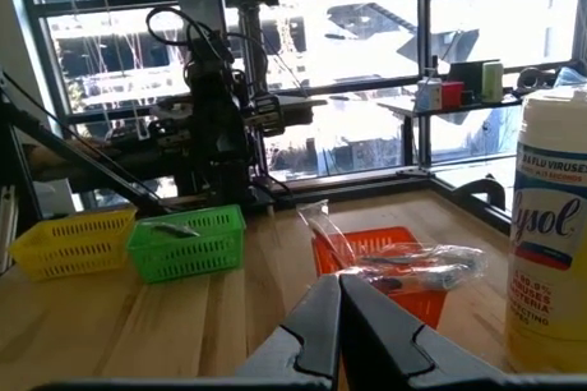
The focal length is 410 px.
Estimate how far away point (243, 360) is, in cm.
37.7
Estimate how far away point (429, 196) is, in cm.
75.3
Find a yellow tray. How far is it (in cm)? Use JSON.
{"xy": [68, 247], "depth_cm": 56.8}
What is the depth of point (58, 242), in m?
0.57
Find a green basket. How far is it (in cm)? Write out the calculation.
Location: (170, 257)
Edge pixels: (130, 254), (243, 233)
Span in the image = √((243 − 130)² + (254 − 233)²) = 115 px
True span ≈ 14.4 cm
Depth = focal length × true span ÷ span in the image = 410 × 14.4 ÷ 115 = 51.3 cm
